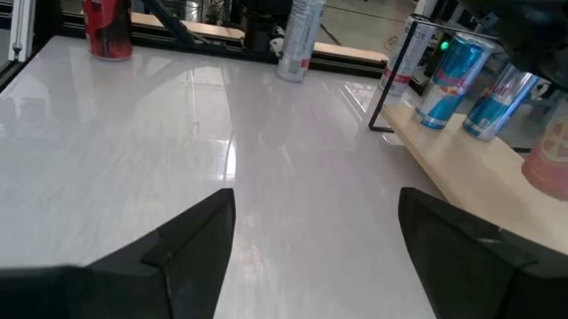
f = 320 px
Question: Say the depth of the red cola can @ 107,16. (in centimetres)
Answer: approx. 47.7 cm

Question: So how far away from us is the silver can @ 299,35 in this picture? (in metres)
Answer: approx. 0.567 m

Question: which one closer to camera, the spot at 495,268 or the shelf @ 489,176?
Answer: the spot at 495,268

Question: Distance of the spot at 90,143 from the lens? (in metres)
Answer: approx. 0.365 m

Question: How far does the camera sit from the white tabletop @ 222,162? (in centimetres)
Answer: approx. 39.2 cm

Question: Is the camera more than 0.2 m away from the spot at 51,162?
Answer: yes

